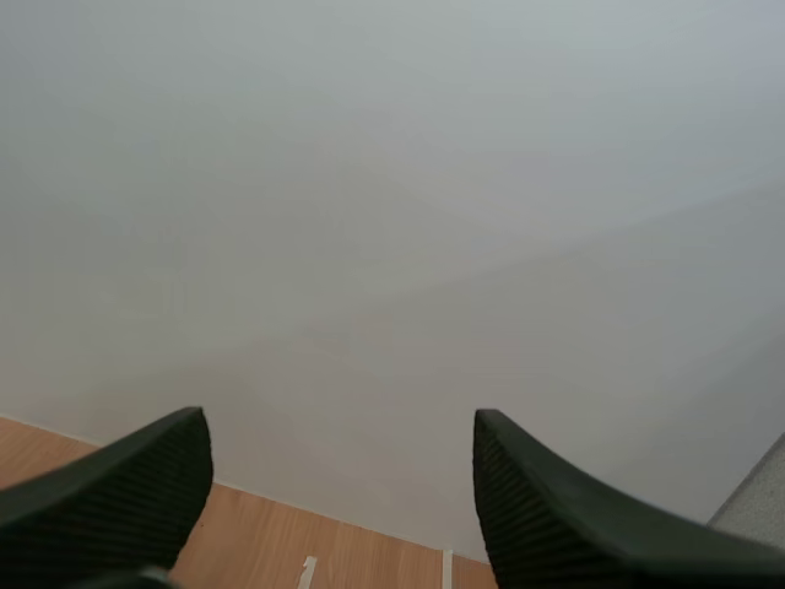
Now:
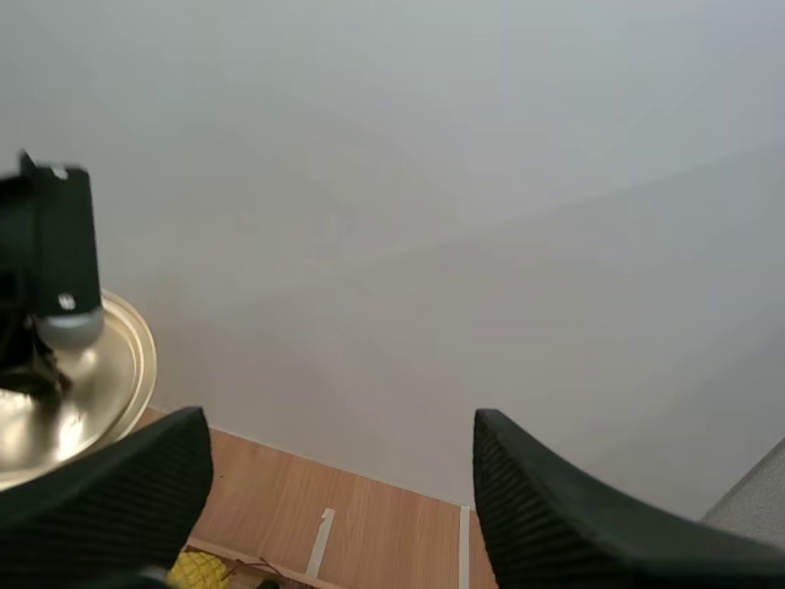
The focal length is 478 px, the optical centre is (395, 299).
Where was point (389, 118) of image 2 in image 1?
[369, 177]
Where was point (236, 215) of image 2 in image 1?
[223, 265]
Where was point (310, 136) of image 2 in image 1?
[296, 193]
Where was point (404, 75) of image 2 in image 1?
[382, 139]
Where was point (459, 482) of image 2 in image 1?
[441, 527]
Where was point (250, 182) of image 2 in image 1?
[238, 234]
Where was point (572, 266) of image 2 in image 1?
[541, 312]
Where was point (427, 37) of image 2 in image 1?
[403, 107]
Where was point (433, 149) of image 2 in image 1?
[410, 205]
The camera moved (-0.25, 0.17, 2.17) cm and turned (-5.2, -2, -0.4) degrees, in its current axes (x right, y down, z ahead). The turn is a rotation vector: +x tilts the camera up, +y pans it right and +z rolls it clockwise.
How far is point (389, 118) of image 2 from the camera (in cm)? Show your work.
In image 1: (369, 177)
Lens distortion: small
Without the rotation = (369, 177) rotated by (5.2, 2, 0.4) degrees = (386, 130)
Parallax in y = 130 − 118 = 12 px
Pixels from centre = 130 − 299 = -169 px
Depth = (focal length × move down − pixels from centre × move ahead) ÷ parallax = (478 × 0.17 − (-169) × 2.17) ÷ 12 = (81.26 − (-366.73)) ÷ 12 = 447.99 ÷ 12 = 37.3 cm
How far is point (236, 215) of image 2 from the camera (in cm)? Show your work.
In image 1: (223, 265)
Lens distortion: small
Without the rotation = (223, 265) rotated by (5.2, 2, 0.4) degrees = (240, 221)
Parallax in y = 221 − 215 = 6 px, too small to triangulate
Estimated depth ≈ 43.6 cm
